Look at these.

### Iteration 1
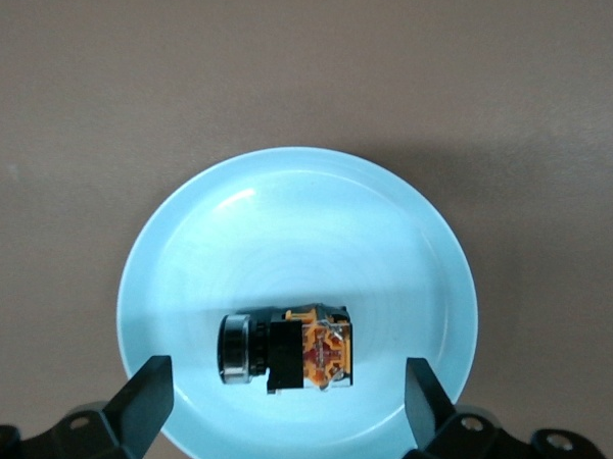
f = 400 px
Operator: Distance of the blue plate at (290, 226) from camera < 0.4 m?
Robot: Yes
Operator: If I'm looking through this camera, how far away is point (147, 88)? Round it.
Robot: 0.20 m

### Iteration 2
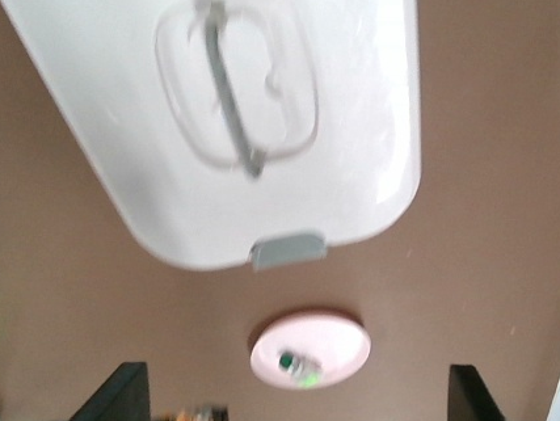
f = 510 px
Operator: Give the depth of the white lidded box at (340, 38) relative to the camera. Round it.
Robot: 0.32 m

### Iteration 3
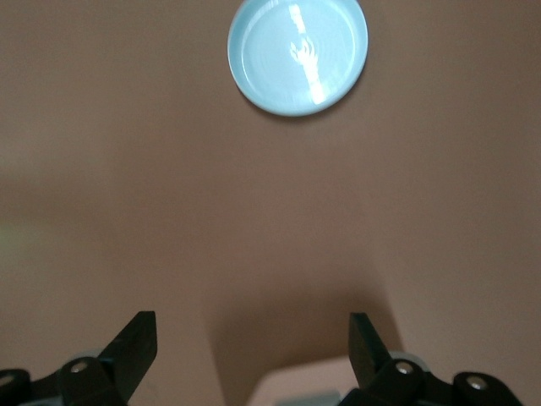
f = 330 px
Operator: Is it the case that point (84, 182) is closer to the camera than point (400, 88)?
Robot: No
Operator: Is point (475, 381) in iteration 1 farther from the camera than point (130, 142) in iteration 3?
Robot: No
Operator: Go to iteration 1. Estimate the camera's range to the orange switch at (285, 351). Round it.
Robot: 0.19 m
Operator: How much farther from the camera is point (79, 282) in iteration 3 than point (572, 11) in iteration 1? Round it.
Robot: 0.30 m
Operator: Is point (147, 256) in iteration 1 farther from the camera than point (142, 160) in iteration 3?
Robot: No
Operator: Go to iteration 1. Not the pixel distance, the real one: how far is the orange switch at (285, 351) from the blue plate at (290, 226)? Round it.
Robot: 0.06 m
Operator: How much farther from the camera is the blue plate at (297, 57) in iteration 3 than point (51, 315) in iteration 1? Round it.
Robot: 0.22 m
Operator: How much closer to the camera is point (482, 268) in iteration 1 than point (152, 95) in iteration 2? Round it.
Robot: 0.12 m
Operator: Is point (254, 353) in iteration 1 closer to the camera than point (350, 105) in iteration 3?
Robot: Yes
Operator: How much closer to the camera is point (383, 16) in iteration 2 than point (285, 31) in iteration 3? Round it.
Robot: 0.13 m
